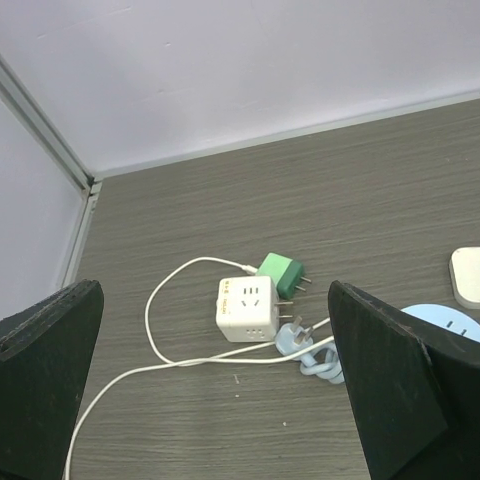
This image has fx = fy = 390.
**Question:** To line up with the white cube socket at (246,308), should the gripper sidestep left or right?
A. left
B. right
**Answer:** B. right

**Question:** To back off from the green plug at (281,272), should the gripper slide right or left?
A. right
B. left
**Answer:** B. left

**Question:** Would advancing the gripper 0.08m along its pointing direction carry the fingertips beyond the point level with the green plug at (281,272)?
A. Yes
B. No
**Answer:** B. No

**Question:** With a forward move of 0.3m, do the fingertips end up short of where they'd be level with the white cube socket at (246,308)?
A. Yes
B. No
**Answer:** B. No

